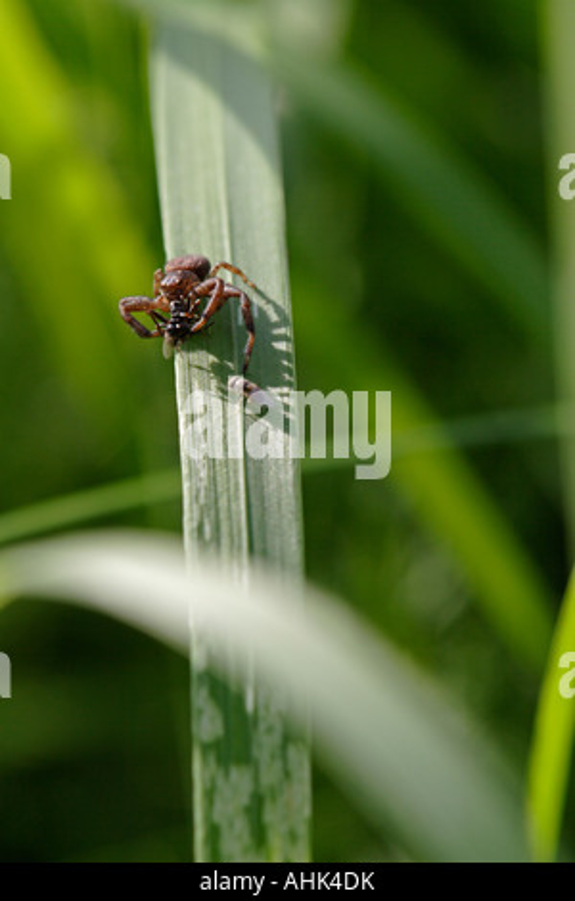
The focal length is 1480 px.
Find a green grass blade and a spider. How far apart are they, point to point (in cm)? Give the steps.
Green grass blade: at (232, 489), depth ≈ 9.9 cm
Spider: at (186, 301), depth ≈ 11.2 cm
Difference in the image plane ≈ 1.4 cm
Depth difference = 11.2 - 9.9 = 1.3 cm
Distance = √(difference in the image plane² + depth difference²) = √(1.4² + 1.3²) = 1.9 cm
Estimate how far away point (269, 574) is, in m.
0.098
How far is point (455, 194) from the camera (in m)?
0.136
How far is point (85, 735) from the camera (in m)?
0.145
